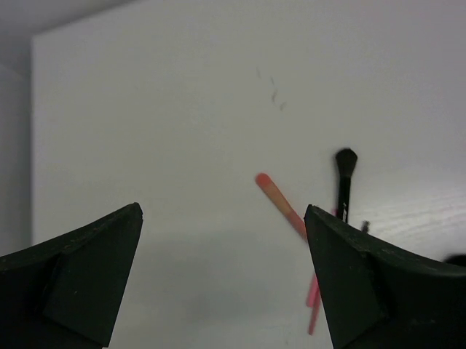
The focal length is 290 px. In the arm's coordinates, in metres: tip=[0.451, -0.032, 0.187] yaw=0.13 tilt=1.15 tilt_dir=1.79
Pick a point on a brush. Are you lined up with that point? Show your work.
Brush: at (346, 158)
Where the gripper would land if lowered straight down: (260, 232)
Offset right in the image ≈ 0.097 m
Offset up in the image ≈ 0.076 m
Image right, in the arm's axes = (cos(yaw), sin(yaw)) = (cos(0.13), sin(0.13)) = (0.992, 0.130)
Image up, in the arm's axes = (-sin(yaw), cos(yaw)) = (-0.130, 0.992)
Move = offset right × image right + offset up × image up = 0.097 × (0.992, 0.130) + 0.076 × (-0.130, 0.992) = (0.086, 0.088) m
Target = tip + move = (0.451, -0.032) + (0.086, 0.088) = (0.537, 0.056) m
Distance to move = √(0.086² + 0.088²) = 0.123 m
Lined up (within 0.02 m)? 0.123 ≥ 0.02, so no
